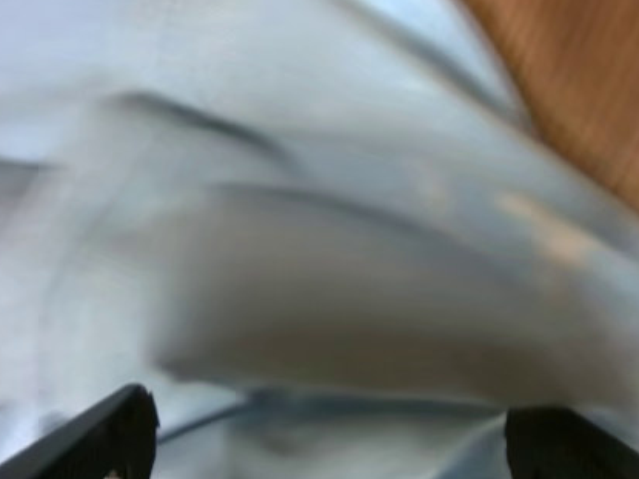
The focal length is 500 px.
### The surface at (547, 436): less than 3.6 cm from camera?
No.

### The surface at (80, 427): less than 4 cm from camera?
No.

### The surface at (573, 472): less than 4.2 cm from camera?
No.

### The surface at (134, 433): less than 22 cm from camera?
Yes.

### The surface at (85, 416): less than 4 cm from camera?
No.

### The surface at (145, 459): less than 20 cm from camera?
Yes.

### How far does the camera sit from the surface at (145, 419)?
9.4 cm.

### How far is the surface at (85, 416) located from the surface at (134, 433)?
1.4 cm.

